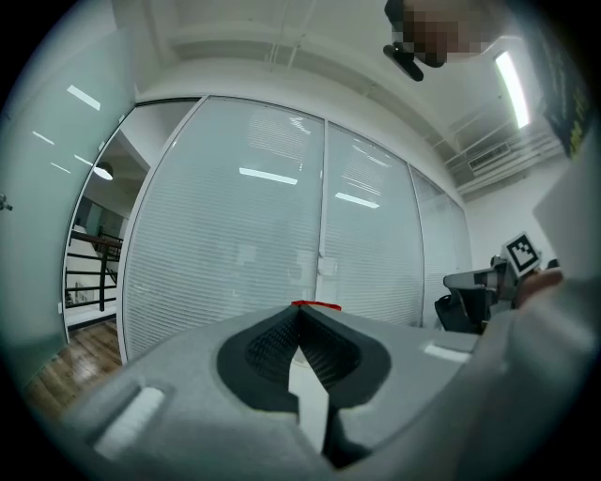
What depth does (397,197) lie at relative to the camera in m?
1.124

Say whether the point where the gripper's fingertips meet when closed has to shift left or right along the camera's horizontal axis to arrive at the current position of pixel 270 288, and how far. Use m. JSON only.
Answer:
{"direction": "left", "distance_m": 0.161}

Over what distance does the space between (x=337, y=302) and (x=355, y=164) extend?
40.69 inches

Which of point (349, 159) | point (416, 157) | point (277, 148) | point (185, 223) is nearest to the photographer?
point (185, 223)

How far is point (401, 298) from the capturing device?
927 mm

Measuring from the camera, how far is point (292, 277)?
0.719 metres

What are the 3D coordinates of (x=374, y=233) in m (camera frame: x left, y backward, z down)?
(-0.517, -0.944, -0.037)

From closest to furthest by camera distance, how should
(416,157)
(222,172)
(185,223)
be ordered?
(185,223)
(222,172)
(416,157)

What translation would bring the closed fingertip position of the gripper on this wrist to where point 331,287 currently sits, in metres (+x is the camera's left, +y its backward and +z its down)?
(-0.165, -0.663, 0.223)

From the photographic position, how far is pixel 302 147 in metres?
0.907

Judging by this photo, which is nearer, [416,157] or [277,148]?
[277,148]

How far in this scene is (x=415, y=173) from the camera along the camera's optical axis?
1371 millimetres

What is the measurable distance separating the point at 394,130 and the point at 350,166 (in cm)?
143.3

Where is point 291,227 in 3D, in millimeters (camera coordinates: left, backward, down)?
(55, -770, -60)

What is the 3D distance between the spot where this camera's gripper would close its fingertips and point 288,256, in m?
0.631

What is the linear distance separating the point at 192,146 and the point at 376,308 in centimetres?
161.0

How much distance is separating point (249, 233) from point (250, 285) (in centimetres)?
25.8

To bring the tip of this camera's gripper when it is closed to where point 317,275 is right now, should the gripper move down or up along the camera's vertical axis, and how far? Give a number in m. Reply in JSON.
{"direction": "down", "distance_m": 0.149}

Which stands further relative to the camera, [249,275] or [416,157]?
[416,157]

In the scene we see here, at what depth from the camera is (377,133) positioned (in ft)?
4.203

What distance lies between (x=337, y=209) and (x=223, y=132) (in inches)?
36.61

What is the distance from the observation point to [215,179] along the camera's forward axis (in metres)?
0.687

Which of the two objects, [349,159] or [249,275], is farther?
[349,159]

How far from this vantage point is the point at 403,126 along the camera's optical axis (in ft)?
5.494

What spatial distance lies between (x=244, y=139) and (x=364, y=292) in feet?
4.171

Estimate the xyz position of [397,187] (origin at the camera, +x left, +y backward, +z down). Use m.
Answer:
(-0.920, -1.161, -0.492)

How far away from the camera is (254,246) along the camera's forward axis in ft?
2.267
